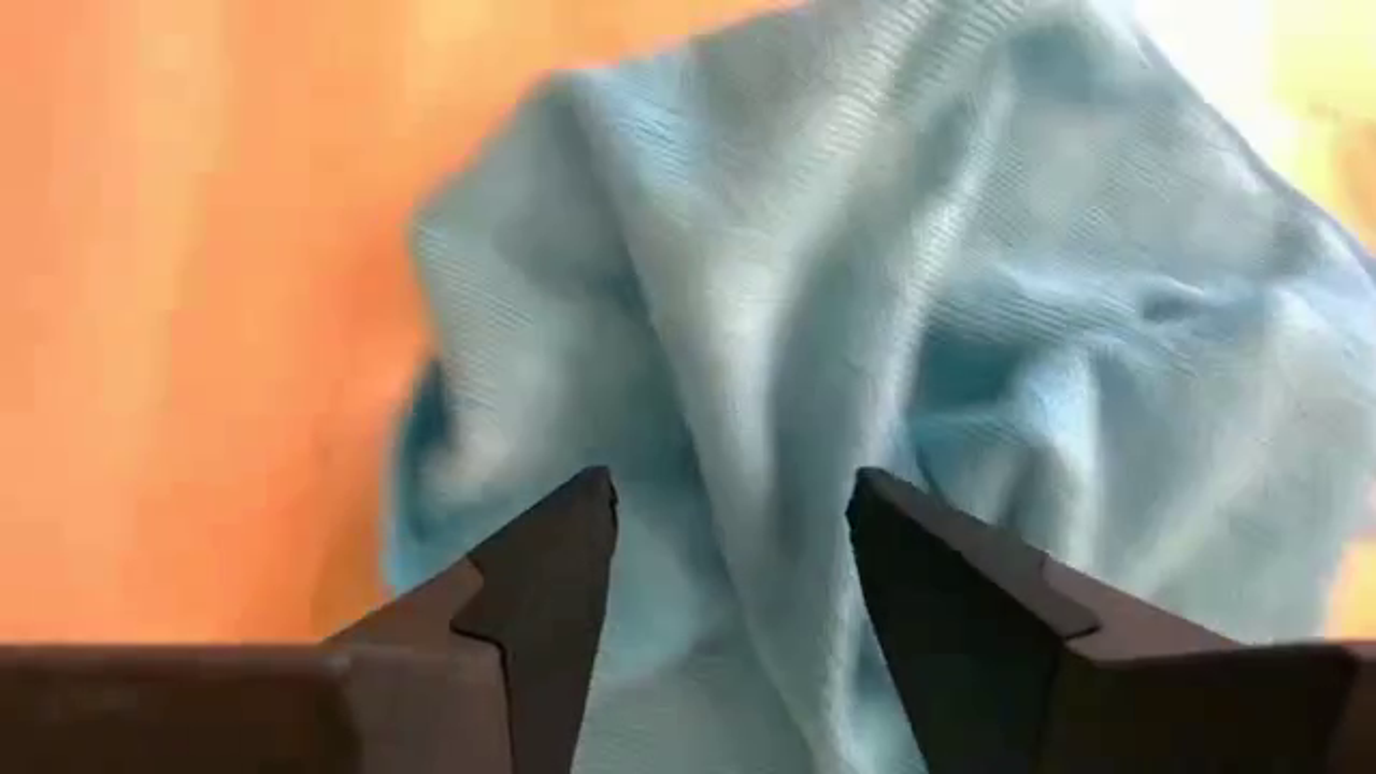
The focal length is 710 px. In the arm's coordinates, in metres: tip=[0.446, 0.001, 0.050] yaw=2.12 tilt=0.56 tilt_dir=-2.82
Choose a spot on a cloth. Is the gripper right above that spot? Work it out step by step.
Cloth: pixel (886, 235)
Going straight down, the gripper lands at: (721, 510)
Gap right in the picture: about 0.033 m
Gap up in the picture: about 0.055 m
Picture right, in the arm's axes = (cos(yaw), sin(yaw)) = (cos(2.12), sin(2.12)) = (-0.522, 0.853)
Picture up, in the arm's axes = (-sin(yaw), cos(yaw)) = (-0.853, -0.522)
Move = gap right * picture right + gap up * picture up = 0.033 * (-0.522, 0.853) + 0.055 * (-0.853, -0.522) = (-0.064, -0.001) m
Goal = tip + move = (0.446, 0.001) + (-0.064, -0.001) = (0.382, 0.000) m
Distance to move = sqrt((-0.064)^2 + (-0.001)^2) = 0.064 m
Lined up (within 0.02 m)? 0.064 >= 0.02, so no
